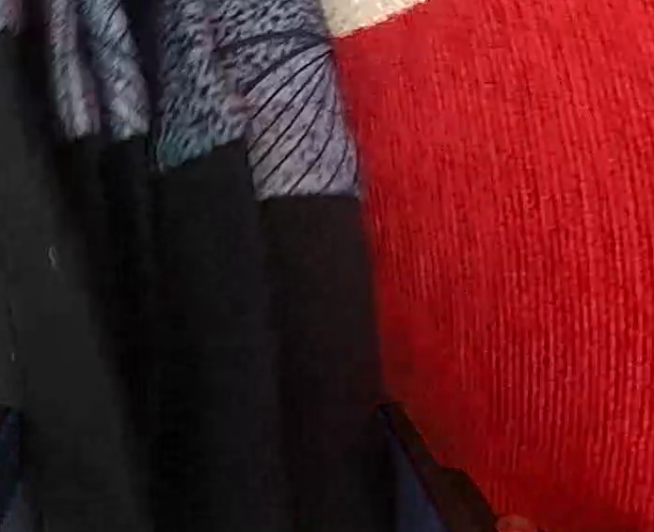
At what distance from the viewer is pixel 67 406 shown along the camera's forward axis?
0.338 feet

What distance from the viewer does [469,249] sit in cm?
10.9

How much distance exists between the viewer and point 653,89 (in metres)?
0.084

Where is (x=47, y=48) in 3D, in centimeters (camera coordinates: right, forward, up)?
(-5.6, 10.4, 4.6)

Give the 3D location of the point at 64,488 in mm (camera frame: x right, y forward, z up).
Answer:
(-51, 103, -46)

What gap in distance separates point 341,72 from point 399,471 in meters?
0.085

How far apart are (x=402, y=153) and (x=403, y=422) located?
0.174 feet

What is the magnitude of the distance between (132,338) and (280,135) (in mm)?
51

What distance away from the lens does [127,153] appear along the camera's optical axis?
11.0cm

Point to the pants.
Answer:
(164, 375)

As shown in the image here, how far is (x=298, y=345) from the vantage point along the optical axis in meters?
0.114

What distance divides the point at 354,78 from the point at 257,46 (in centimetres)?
2.3

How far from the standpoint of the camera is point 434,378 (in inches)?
4.54

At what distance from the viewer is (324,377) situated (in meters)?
0.114

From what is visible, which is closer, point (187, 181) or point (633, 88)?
point (633, 88)

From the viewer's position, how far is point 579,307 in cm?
9.6

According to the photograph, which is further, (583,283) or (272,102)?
(272,102)
